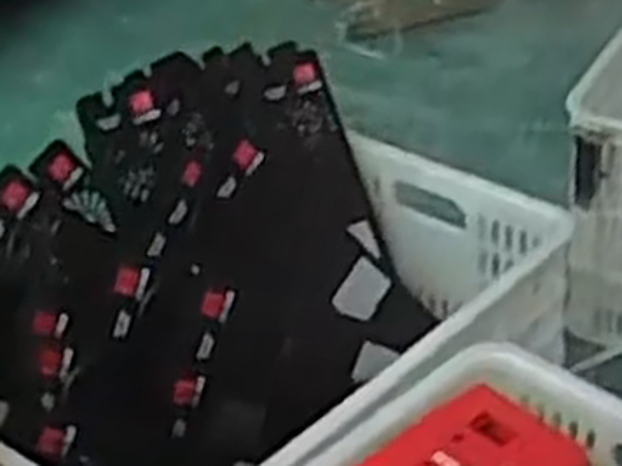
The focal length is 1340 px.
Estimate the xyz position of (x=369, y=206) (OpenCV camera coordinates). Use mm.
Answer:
(68, -30, 1556)

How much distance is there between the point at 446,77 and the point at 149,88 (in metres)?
0.911

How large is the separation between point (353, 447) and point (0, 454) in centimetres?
32.7

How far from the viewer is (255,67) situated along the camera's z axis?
5.019 ft

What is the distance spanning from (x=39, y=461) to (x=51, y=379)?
0.126 metres

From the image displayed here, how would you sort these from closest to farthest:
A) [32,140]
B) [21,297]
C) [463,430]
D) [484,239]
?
[463,430] → [21,297] → [484,239] → [32,140]

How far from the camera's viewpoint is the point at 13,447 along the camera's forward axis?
4.026 feet

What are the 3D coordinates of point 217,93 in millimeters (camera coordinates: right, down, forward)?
(-105, -157, 1520)

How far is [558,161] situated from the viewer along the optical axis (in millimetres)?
2163

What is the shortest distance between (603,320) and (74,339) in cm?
72.1

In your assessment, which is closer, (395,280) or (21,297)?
(21,297)

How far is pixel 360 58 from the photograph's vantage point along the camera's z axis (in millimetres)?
2366

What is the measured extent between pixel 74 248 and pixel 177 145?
0.162m

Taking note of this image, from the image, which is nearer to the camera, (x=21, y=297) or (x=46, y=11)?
(x=21, y=297)

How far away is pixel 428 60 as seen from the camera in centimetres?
237.6

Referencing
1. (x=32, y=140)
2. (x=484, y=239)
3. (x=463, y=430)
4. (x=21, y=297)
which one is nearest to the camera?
(x=463, y=430)

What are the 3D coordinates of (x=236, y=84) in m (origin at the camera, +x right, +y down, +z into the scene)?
(-0.084, -0.168, 1.524)

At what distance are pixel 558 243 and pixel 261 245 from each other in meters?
0.328

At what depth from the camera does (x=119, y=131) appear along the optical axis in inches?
57.77

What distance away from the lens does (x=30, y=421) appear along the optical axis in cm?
127.9

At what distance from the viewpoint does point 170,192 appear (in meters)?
1.486

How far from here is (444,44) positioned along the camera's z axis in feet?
7.960

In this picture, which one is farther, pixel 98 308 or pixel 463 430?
pixel 98 308
